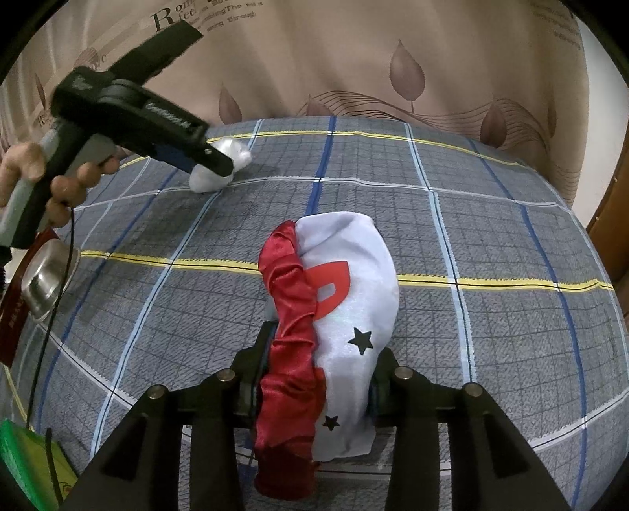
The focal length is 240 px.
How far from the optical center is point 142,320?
0.137 m

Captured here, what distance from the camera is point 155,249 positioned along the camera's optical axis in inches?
7.24

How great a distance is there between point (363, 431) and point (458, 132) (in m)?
0.399

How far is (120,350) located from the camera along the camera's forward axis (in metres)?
0.122

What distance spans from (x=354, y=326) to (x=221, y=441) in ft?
0.197

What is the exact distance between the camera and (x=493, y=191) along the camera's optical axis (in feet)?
0.644

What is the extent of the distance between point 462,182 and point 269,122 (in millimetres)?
267

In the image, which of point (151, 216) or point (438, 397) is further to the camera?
point (151, 216)

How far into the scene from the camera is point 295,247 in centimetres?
11.0

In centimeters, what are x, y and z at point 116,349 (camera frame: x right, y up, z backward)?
(-14.0, -5.9, -12.2)

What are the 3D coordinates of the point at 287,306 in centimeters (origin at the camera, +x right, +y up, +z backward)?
(-1.0, -1.5, -9.2)

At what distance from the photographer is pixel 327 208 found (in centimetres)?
19.0

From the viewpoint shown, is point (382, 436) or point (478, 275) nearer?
point (382, 436)

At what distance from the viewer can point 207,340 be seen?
126 mm

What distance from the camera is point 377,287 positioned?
0.093 meters

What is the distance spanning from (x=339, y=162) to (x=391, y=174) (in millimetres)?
56

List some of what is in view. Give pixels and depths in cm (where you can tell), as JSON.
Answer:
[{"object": "steel bowl", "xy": [47, 271]}, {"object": "beige leaf-print curtain", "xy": [354, 58]}, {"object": "red tray", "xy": [11, 314]}, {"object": "bag", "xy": [204, 179], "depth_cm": 20.8}, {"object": "green box", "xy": [27, 467]}]
